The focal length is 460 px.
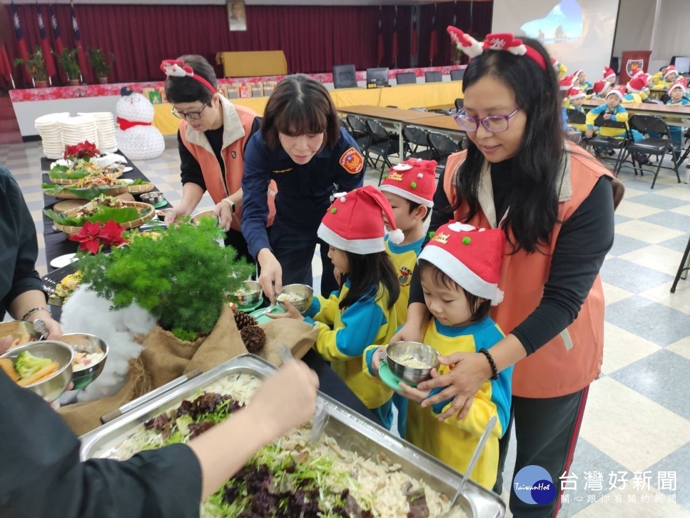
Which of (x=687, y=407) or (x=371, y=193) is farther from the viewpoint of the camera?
(x=687, y=407)

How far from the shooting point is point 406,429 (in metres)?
1.25

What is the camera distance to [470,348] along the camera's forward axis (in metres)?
1.07

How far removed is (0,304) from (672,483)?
2287 millimetres

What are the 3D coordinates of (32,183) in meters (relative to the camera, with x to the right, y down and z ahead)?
(-4.12, -1.00, 6.03)

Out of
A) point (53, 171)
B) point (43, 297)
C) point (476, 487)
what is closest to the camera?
point (476, 487)

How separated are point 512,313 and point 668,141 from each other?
534 cm

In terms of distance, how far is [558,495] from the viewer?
128 cm

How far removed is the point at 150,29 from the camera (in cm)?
1091

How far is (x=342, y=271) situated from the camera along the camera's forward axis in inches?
57.2

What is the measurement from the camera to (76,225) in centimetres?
209

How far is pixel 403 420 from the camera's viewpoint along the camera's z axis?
162cm

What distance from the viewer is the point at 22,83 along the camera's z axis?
993 cm

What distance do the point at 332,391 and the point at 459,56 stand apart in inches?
566

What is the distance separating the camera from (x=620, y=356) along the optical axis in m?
2.38

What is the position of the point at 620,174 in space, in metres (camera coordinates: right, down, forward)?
(3.53, -1.08, 5.87)

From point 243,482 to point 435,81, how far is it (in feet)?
34.0

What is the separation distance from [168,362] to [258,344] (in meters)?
0.22

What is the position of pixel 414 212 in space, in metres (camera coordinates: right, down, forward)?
(0.27, -0.18, 1.77)

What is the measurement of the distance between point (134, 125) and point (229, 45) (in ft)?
21.3

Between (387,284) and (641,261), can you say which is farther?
(641,261)

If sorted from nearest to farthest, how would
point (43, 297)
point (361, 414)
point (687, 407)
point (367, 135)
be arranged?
point (361, 414), point (43, 297), point (687, 407), point (367, 135)

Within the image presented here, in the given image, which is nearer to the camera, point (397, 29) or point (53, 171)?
point (53, 171)
